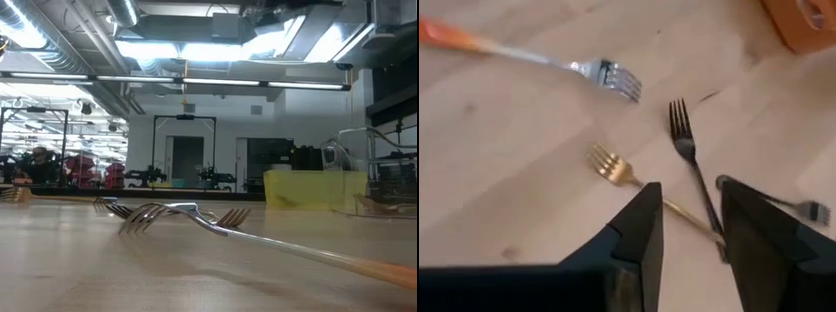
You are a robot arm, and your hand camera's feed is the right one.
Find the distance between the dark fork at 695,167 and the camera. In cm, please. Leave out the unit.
34.1
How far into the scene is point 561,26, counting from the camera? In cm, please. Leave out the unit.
31.7
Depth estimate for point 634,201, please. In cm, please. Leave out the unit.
8.7
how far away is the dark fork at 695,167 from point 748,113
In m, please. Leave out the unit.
0.101
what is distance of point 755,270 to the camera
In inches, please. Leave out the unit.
2.8
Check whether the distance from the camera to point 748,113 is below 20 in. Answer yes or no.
yes
